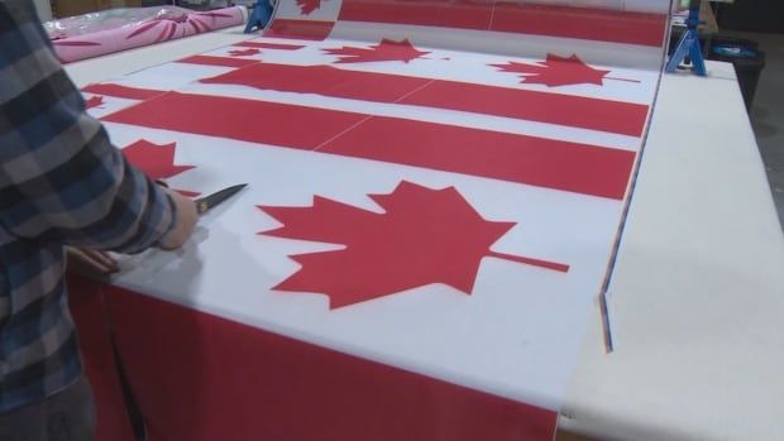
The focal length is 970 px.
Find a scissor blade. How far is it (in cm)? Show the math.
Position in the image: (216, 199)
Edge pixels: (196, 209), (245, 183)
Size in the image = sqrt((245 - 196)^2 + (209 - 183)^2) = 55 px
Real size ≈ 12.1 cm
Distance from the camera = focal length * real size / size in the image = 970 * 12.1 / 55 = 213.4 cm
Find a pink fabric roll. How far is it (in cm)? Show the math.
Position in the image: (146, 32)
Edge pixels: (55, 49), (247, 12)
Size in the image = sqrt((247 - 55)^2 + (49 - 12)^2) = 196 px
Real size ≈ 77.2 cm
Distance from the camera = focal length * real size / size in the image = 970 * 77.2 / 196 = 382.1 cm
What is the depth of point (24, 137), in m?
1.475
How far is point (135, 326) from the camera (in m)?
1.838
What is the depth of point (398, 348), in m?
1.667
